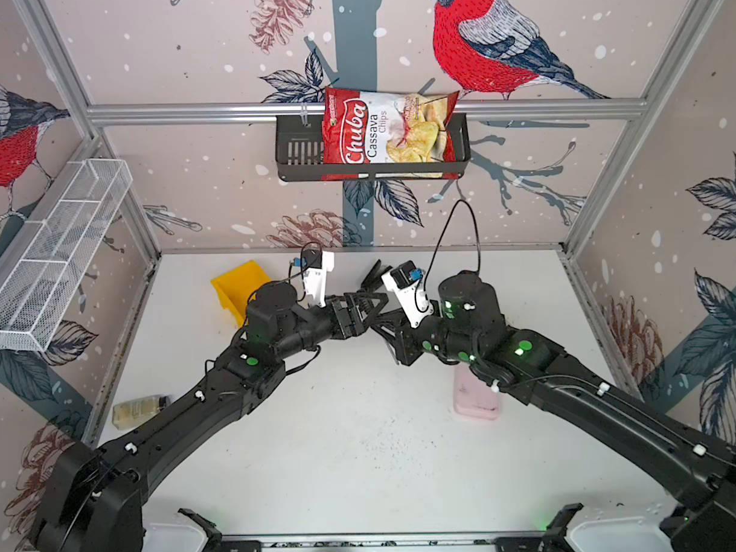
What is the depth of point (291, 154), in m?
0.956
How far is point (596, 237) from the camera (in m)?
1.188
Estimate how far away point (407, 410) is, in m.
0.928
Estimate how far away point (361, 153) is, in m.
0.897
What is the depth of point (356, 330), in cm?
65.8
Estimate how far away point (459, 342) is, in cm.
60.2
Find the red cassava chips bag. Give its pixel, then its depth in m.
(367, 134), 0.897 m
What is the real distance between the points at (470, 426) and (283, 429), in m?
0.388
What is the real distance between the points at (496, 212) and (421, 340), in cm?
69.9
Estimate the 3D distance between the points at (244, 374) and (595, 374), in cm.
43.1
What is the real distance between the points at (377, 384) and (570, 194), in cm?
71.6
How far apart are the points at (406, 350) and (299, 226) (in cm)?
66.9
